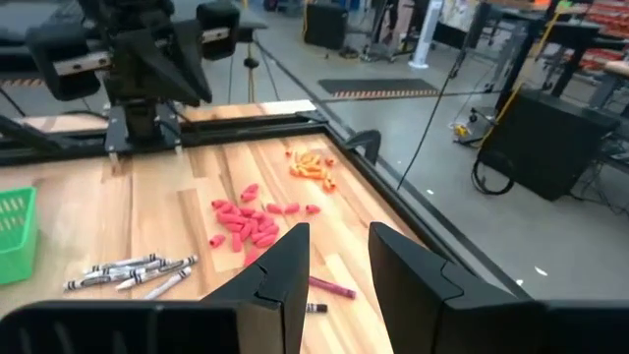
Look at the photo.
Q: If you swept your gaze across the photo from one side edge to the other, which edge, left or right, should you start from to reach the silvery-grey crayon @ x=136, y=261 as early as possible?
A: left
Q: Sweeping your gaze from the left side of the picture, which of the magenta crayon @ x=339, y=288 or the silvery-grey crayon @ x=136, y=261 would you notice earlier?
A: the silvery-grey crayon
